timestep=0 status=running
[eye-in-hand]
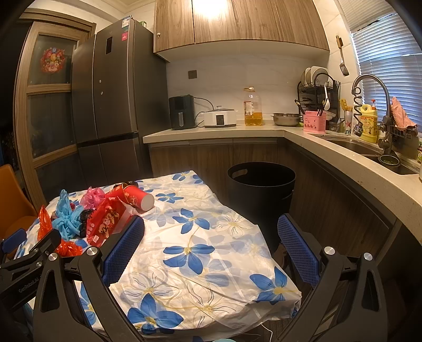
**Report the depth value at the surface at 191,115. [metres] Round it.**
1.37

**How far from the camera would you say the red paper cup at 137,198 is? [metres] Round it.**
0.42

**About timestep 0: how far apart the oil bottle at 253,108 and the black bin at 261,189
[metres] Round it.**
1.05

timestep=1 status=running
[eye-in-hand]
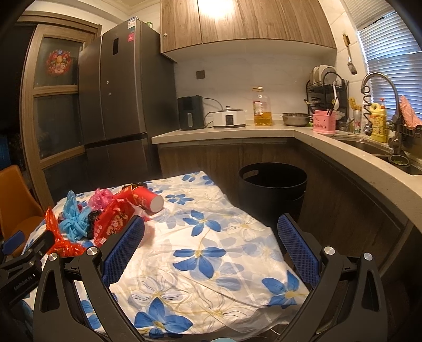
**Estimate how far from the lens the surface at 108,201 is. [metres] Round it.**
0.40

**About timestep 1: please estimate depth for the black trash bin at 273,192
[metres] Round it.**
0.39

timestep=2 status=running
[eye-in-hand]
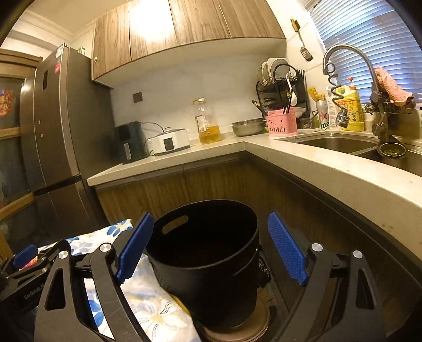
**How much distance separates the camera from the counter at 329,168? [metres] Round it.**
0.20

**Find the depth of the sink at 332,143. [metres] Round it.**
0.63

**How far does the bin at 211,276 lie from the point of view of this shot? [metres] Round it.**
0.20

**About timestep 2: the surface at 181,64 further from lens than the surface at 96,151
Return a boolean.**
true

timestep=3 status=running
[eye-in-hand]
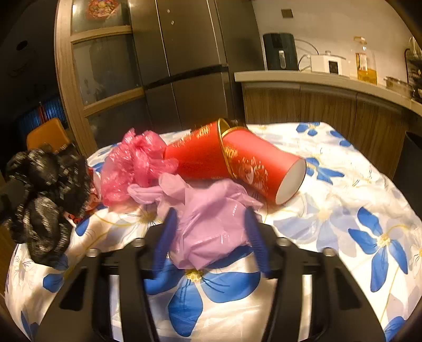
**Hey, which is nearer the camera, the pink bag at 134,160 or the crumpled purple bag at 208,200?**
crumpled purple bag

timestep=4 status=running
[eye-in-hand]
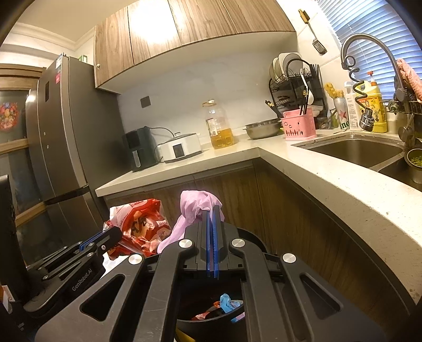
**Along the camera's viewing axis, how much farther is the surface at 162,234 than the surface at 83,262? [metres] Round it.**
0.11

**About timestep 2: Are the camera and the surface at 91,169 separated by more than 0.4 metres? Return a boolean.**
true

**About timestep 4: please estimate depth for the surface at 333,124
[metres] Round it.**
0.73

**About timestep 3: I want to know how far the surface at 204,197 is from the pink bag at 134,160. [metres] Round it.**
0.10

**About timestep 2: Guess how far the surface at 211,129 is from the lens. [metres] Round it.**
1.13

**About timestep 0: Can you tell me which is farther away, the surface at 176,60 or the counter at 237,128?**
surface at 176,60

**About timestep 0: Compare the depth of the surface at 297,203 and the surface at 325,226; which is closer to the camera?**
surface at 325,226

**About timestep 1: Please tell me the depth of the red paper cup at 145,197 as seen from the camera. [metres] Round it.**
0.43

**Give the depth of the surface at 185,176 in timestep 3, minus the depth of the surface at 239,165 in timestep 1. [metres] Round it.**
-0.88

